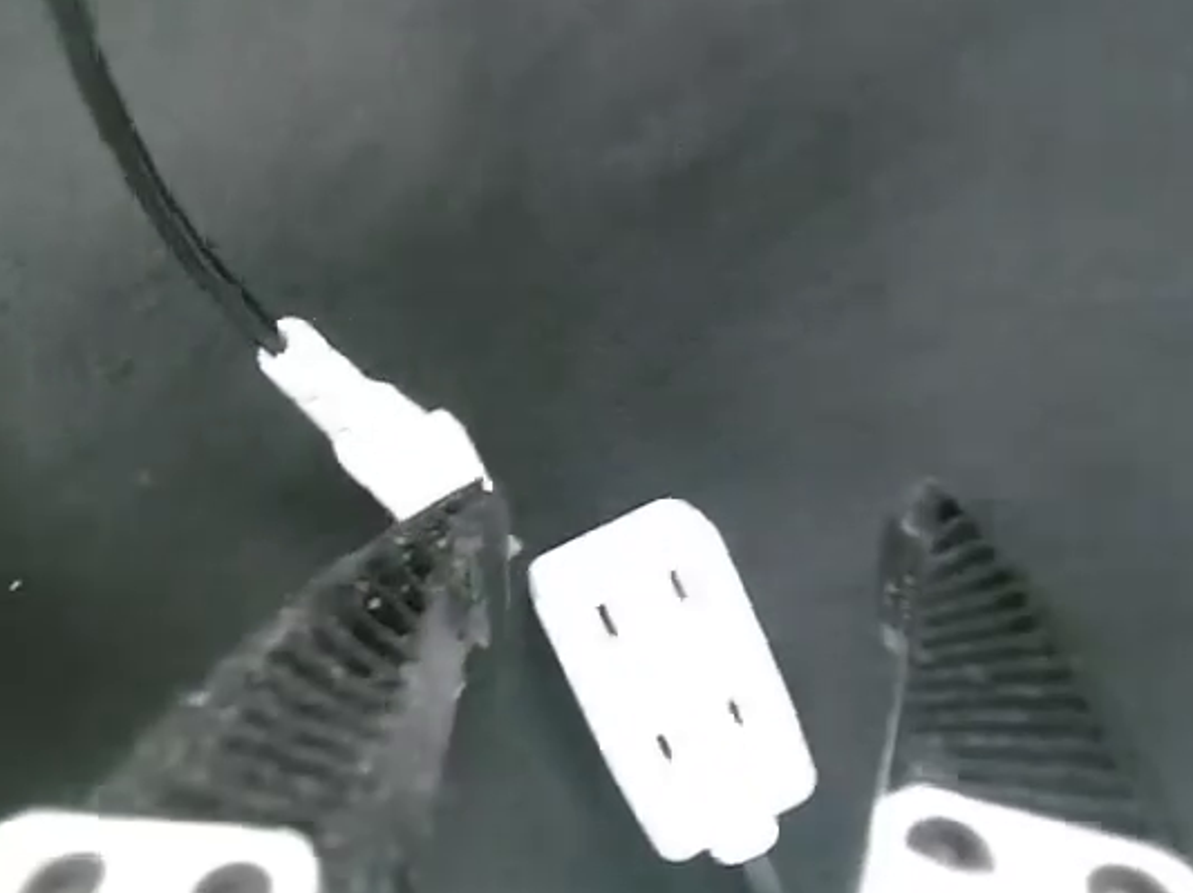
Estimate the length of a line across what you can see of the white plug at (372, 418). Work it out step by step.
Physical size ~ 1.5 cm
Edges: (336, 457), (399, 390)
Size in the image = sqrt((399 - 336)**2 + (457 - 390)**2) = 92 px
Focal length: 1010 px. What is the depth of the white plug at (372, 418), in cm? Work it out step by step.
Depth = focal length * physical size / size in the image = 1010 * 1.5 / 92 = 16.5 cm
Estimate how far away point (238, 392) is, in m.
0.17
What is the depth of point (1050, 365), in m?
0.18
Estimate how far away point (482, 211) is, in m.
0.17
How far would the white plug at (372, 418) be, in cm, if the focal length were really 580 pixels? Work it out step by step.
Depth = focal length * physical size / size in the image = 580 * 1.5 / 92 = 9.5 cm
